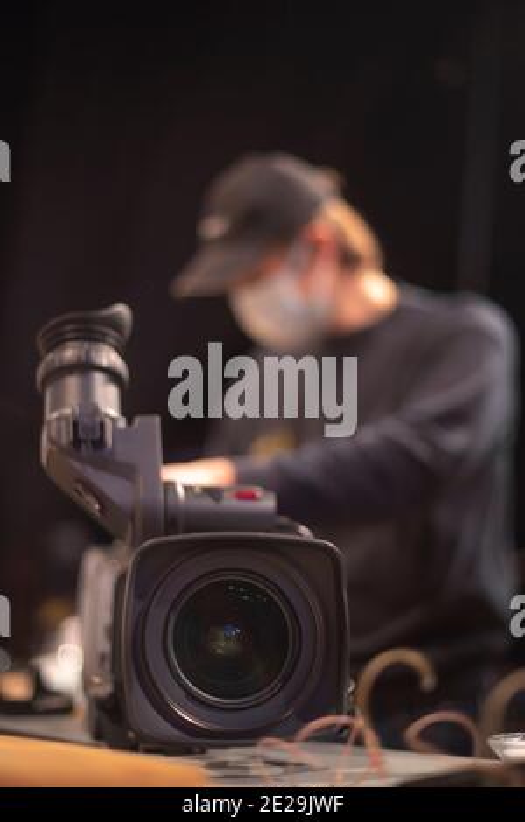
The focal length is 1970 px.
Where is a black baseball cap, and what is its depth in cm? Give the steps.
Pixel: (251, 217)
Endpoints: (172, 294), (308, 163)
Span in pixels = √((308 - 172)² + (294 - 163)²) = 189 px
Physical span ≈ 19.0 cm
Distance = focal length × physical span / span in pixels = 1970 × 19.0 / 189 = 198.0 cm
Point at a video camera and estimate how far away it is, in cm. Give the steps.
Pixel: (184, 571)
Endpoints: (48, 326), (275, 735)
Span in pixels = √((275 - 48)² + (735 - 326)²) = 468 px
Physical span ≈ 36.7 cm
Distance = focal length × physical span / span in pixels = 1970 × 36.7 / 468 = 154.5 cm
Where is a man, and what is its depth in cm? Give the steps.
Pixel: (401, 438)
Endpoints: (265, 160), (480, 695)
Span in pixels = √((480 - 265)² + (695 - 160)²) = 577 px
Physical span ≈ 58.8 cm
Distance = focal length × physical span / span in pixels = 1970 × 58.8 / 577 = 200.8 cm
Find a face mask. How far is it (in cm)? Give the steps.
Pixel: (284, 306)
Endpoints: (240, 326), (326, 287)
Span in pixels = √((326 - 240)² + (326 - 287)²) = 94 px
Physical span ≈ 9.8 cm
Distance = focal length × physical span / span in pixels = 1970 × 9.8 / 94 = 205.4 cm
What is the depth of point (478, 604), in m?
2.019
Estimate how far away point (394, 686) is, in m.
1.760
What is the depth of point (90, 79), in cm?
196.0
